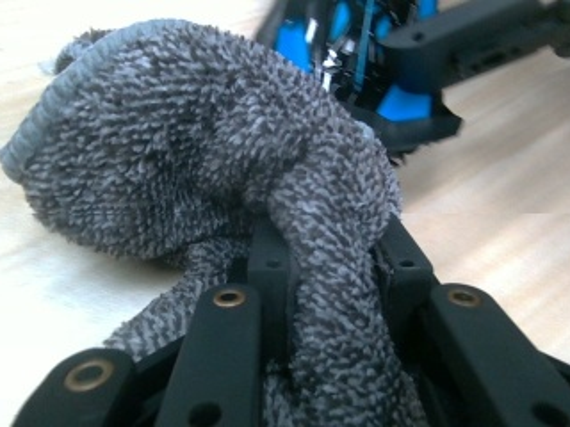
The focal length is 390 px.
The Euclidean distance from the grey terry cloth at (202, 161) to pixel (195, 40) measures 0.024 meters.
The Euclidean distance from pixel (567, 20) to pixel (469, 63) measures 0.023 meters.
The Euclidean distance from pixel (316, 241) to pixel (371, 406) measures 0.030 meters.
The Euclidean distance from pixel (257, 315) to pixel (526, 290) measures 0.119 meters.
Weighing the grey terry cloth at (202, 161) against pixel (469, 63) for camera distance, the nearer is the grey terry cloth at (202, 161).
